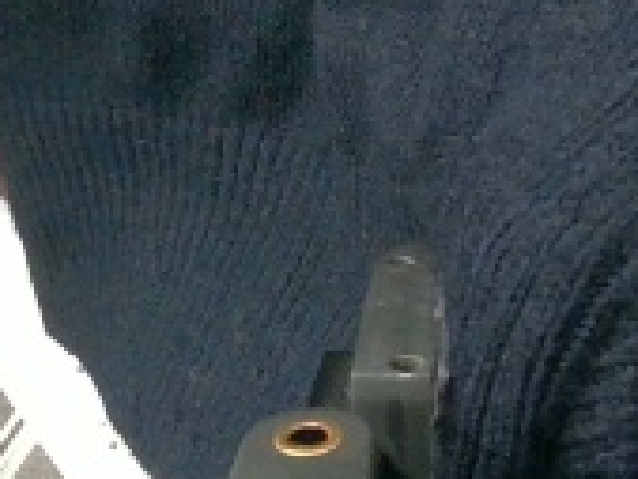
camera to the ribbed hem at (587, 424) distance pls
7 centimetres
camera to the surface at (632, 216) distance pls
7 centimetres
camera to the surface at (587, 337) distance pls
7 centimetres
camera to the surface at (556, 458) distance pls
7 centimetres
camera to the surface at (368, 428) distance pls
7 centimetres
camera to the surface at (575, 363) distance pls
7 centimetres
